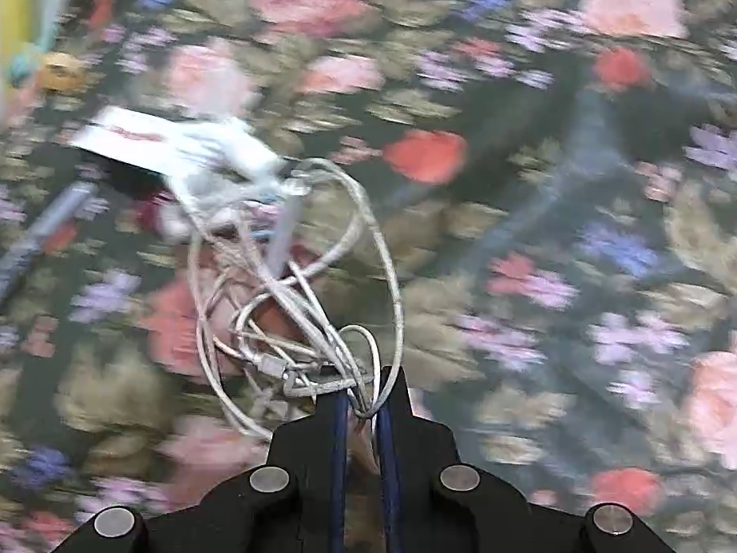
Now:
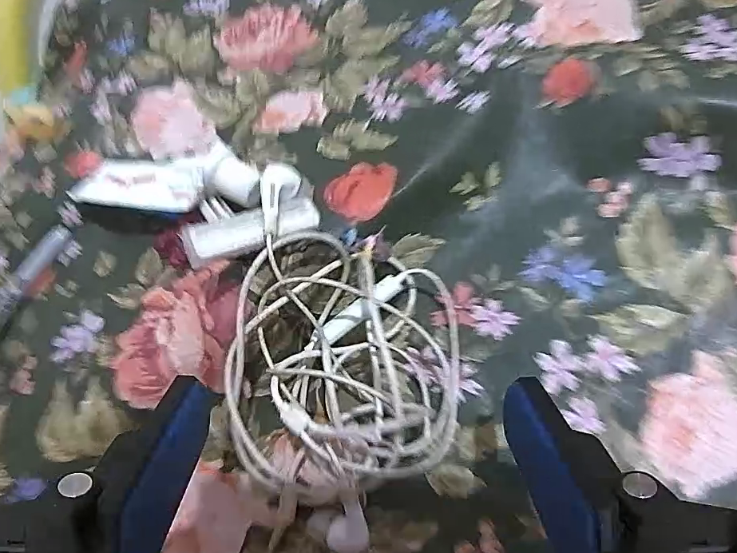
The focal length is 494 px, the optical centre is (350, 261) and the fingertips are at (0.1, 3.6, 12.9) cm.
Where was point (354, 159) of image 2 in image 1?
[413, 124]
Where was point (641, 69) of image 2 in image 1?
[687, 65]
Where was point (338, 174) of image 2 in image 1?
[397, 138]
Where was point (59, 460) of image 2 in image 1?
[83, 429]
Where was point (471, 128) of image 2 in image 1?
[528, 105]
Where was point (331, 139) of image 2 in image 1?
[384, 104]
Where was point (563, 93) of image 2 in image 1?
[614, 79]
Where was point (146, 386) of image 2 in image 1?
[186, 348]
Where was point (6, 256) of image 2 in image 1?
[21, 210]
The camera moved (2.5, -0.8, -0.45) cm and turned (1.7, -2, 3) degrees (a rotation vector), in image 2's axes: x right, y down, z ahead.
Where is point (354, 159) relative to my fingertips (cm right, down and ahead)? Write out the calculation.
Match in image 1: (413, 124)
Lens distortion: small
With the camera's turn undone = (413, 124) rotated by (-1.7, 2, -3) degrees = (423, 135)
Disparity in x = 423 - 354 = 69 px
Pixels from centre = 423 - 350 = 73 px
Depth = (focal length * move right - pixels from centre * move ahead) / disparity = (494 * 2.5 - 73 * (-0.45)) / 69 = (1235 - (-32.85)) / 69 = 1267.85 / 69 = 18.4 cm
Right of the camera = (x - centre x) * depth / focal length = (354 - 350) * 18.4 / 494 = 0.1 cm
Down from the camera = (y - centre y) * depth / focal length = (159 - 261) * 18.4 / 494 = -3.8 cm
From the fingertips = (right, down, depth) - fingertips = (0.1, -3.8, 18.4) - (0.1, 3.6, 12.9) = (0.0, -7.4, 5.5) cm
Between the fingers? no
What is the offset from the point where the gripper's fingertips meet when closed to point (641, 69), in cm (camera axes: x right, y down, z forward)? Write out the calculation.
Match in image 1: (687, 65)
Lens distortion: too large to triangulate
Depth by eye: about 15.1 cm
Right of the camera: about 10.9 cm
Down from the camera: about -7.1 cm
From the fingertips = (right, down, depth) - fingertips = (10.9, -7.1, 15.1) - (0.1, 3.6, 12.9) = (10.8, -10.7, 2.2) cm
Between the fingers? no
